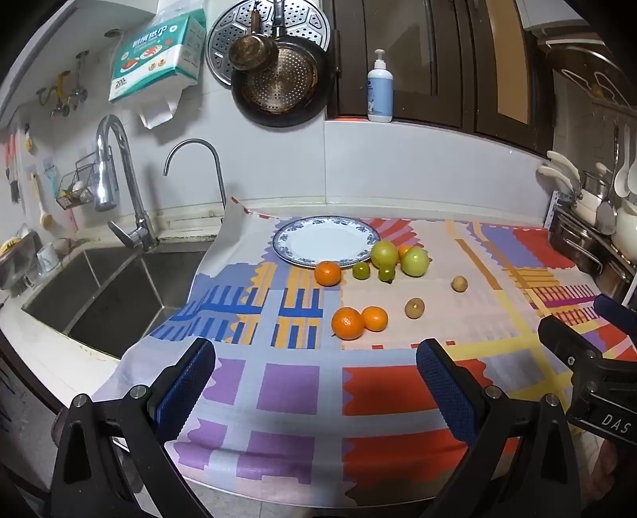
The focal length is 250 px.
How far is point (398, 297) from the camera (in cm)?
35.5
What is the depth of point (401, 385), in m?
0.232
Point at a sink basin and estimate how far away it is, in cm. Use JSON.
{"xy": [109, 297], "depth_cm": 43.8}
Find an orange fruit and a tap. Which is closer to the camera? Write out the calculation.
Orange fruit: at (348, 326), depth ≈ 28.1 cm
Tap: at (138, 236), depth ≈ 51.1 cm
Compare the depths: 28.1 < 51.1
Closer: orange fruit
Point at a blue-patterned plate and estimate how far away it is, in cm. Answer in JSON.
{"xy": [306, 242], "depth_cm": 50.2}
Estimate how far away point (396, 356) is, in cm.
26.6
